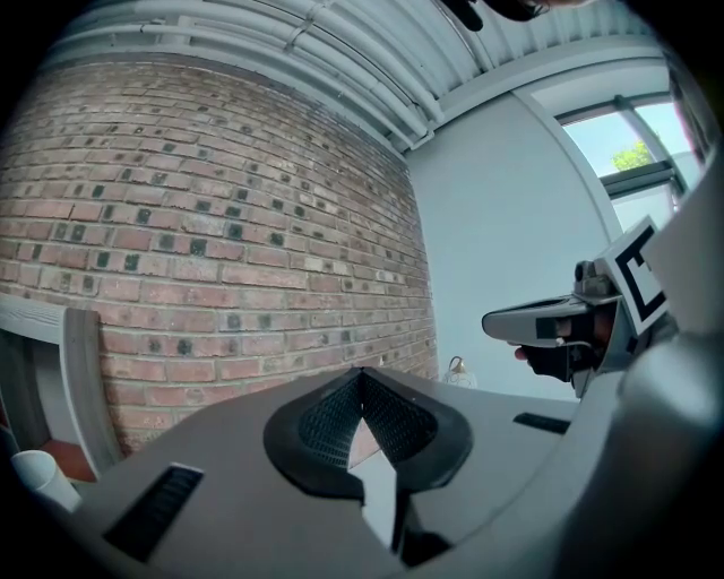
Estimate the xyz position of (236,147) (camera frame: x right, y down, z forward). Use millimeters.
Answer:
(-400, -455, 382)

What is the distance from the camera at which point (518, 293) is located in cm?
72.7

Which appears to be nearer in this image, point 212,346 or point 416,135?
point 212,346

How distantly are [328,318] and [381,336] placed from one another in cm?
26.1

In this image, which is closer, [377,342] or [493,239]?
[377,342]

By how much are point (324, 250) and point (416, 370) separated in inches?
29.18

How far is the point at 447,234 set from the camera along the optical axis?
1026mm

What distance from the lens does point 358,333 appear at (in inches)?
23.55

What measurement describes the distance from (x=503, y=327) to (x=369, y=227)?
0.693m

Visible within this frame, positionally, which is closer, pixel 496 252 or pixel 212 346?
pixel 212 346

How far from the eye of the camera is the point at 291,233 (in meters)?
0.488

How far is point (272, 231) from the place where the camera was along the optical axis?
448 millimetres

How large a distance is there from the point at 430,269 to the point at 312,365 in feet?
3.079

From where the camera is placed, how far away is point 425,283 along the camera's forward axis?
1.031m

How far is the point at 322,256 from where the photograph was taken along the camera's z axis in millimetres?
554

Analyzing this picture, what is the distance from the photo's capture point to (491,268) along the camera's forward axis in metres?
0.837

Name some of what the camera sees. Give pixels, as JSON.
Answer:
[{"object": "window", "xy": [627, 146]}]

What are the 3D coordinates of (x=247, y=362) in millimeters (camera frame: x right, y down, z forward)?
(-276, 182, 350)
